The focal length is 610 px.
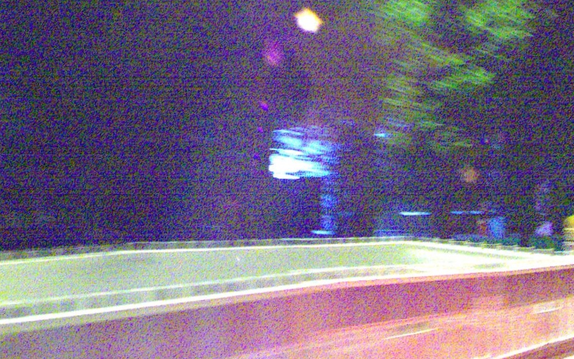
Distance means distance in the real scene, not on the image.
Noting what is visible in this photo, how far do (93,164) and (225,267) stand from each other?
127 inches

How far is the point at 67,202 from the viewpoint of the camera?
8.41m

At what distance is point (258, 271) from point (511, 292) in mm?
2430

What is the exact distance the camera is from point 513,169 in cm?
1452

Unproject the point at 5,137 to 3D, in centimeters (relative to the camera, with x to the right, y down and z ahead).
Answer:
(-413, -60, 873)

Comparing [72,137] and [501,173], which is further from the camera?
[501,173]

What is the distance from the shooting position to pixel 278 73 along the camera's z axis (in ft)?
26.4

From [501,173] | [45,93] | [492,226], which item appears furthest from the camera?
[492,226]

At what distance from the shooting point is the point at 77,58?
7.41 meters

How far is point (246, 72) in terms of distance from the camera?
7.67 m

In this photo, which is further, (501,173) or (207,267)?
(501,173)

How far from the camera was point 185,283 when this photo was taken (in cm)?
568

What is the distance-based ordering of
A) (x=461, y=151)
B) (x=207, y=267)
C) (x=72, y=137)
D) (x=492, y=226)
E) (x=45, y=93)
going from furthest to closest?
(x=492, y=226), (x=461, y=151), (x=45, y=93), (x=72, y=137), (x=207, y=267)

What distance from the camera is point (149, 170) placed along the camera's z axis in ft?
26.4

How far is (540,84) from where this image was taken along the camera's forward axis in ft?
45.1

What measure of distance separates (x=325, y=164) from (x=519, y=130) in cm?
495

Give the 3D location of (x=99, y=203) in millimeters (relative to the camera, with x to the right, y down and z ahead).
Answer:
(-2651, 331, 8467)

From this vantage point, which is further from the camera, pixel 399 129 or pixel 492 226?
pixel 492 226

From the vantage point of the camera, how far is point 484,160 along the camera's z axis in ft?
47.2

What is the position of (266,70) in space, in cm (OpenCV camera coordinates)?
(-29, -137, 813)

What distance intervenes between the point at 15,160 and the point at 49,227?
15.1m

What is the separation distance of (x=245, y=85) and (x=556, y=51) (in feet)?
29.2

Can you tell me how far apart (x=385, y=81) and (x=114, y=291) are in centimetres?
696
